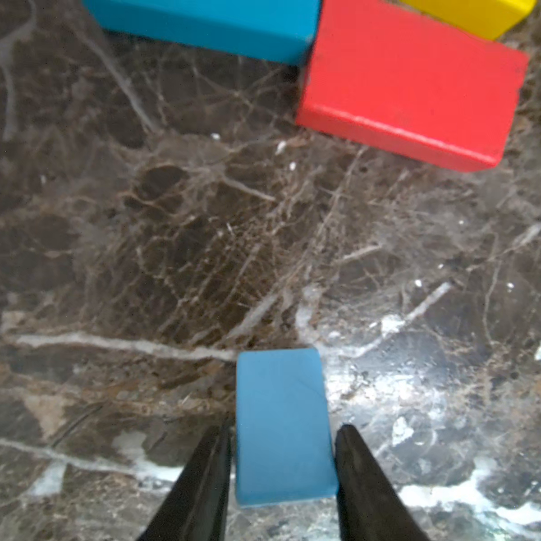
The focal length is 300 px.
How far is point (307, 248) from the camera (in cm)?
10.1
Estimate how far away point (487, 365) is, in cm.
11.4
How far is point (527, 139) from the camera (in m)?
0.103
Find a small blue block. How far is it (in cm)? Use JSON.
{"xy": [285, 460], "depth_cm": 8.4}
